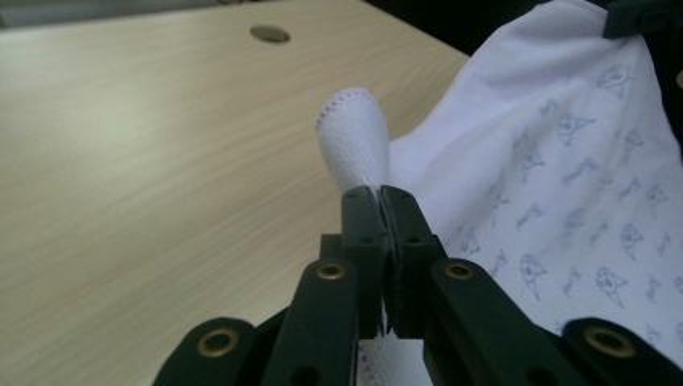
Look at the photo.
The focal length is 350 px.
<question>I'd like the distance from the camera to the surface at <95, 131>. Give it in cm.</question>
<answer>About 25.4 cm.</answer>
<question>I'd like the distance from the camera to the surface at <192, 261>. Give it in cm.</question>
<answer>About 20.5 cm.</answer>
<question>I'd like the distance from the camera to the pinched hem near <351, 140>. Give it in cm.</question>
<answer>About 14.5 cm.</answer>
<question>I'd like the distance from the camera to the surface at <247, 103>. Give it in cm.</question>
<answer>About 32.1 cm.</answer>
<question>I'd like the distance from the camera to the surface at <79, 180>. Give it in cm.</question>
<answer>About 22.2 cm.</answer>
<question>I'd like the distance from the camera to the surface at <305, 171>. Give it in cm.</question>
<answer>About 28.0 cm.</answer>
